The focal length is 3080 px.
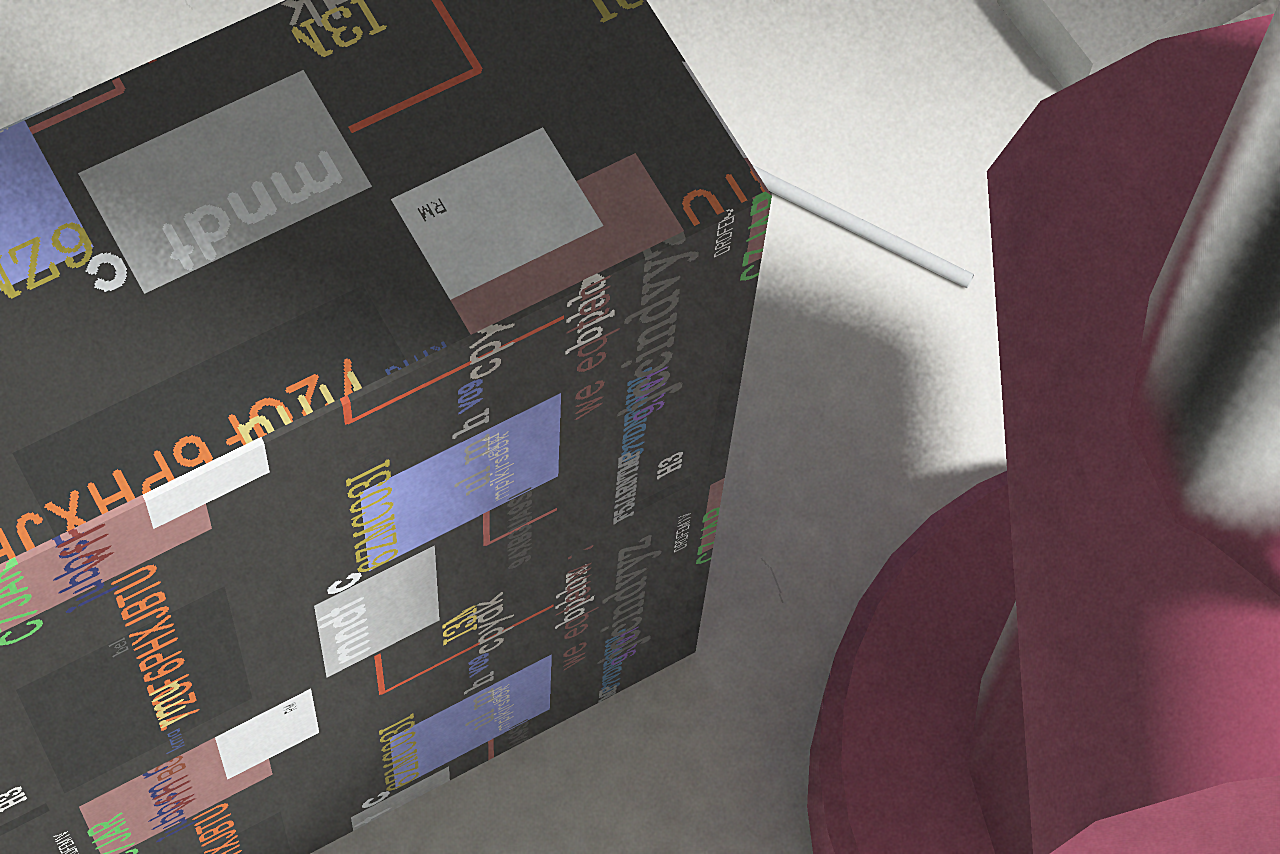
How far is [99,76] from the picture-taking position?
0.702 metres

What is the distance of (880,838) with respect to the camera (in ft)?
1.977

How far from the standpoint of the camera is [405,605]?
1.745ft

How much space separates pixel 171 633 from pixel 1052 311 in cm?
14.7

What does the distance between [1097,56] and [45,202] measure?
30.8 cm

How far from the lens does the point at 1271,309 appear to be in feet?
1.248

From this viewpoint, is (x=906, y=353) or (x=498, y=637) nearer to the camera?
(x=498, y=637)

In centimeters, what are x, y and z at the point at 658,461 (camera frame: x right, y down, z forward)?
(0.3, 0.6, 53.6)

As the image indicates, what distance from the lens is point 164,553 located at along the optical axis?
45.7 centimetres

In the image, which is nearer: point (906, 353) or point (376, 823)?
point (376, 823)

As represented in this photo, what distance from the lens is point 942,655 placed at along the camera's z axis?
2.028 feet

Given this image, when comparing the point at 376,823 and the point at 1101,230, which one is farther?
the point at 376,823

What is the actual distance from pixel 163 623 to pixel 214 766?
0.078 meters

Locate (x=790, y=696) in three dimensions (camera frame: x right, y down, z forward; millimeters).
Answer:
(32, 57, 650)

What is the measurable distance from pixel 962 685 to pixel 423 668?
11.5cm

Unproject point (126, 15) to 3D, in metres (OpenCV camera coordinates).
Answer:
(-0.118, -0.095, 0.709)

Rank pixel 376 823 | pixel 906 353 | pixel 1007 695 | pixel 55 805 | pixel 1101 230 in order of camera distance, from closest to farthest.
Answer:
pixel 1101 230 < pixel 55 805 < pixel 1007 695 < pixel 376 823 < pixel 906 353

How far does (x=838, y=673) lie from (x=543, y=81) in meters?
0.192

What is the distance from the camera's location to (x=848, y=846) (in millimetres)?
603

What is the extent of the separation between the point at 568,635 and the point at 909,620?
0.238ft

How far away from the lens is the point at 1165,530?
0.440 metres

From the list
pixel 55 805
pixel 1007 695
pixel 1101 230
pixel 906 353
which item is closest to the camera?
pixel 1101 230

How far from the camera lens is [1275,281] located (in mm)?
377
